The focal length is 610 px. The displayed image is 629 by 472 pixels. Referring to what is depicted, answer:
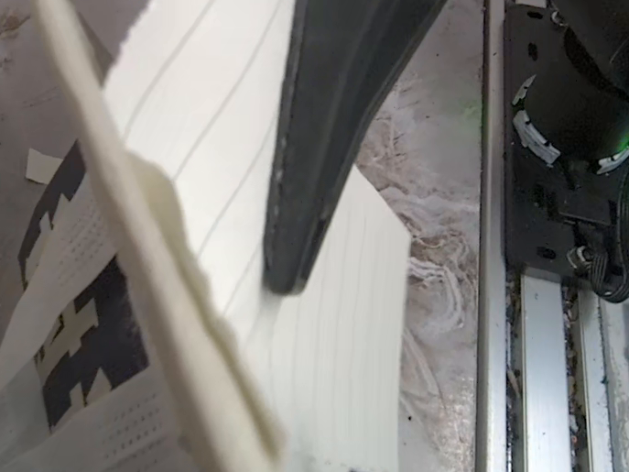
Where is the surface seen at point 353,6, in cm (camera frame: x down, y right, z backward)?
(-3.0, 0.5, -8.6)

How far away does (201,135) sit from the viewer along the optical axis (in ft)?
0.267

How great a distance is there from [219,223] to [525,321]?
30.3 centimetres

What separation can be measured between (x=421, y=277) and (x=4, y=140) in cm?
25.9

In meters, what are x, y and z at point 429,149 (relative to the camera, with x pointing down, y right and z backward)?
(-0.052, 0.069, -0.399)

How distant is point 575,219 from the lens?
0.373 metres

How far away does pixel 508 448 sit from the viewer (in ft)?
1.084

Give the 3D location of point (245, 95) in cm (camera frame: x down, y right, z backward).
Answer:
(-1.8, -1.0, -8.4)

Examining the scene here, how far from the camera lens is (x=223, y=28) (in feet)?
0.262

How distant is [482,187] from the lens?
1.301 ft

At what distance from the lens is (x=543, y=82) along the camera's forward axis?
377 mm

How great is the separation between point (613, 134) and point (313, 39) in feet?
1.057

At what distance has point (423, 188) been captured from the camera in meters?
0.386

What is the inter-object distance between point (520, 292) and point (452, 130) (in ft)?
0.338

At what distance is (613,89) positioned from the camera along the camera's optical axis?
0.342 m

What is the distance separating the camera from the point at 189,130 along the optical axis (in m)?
0.081
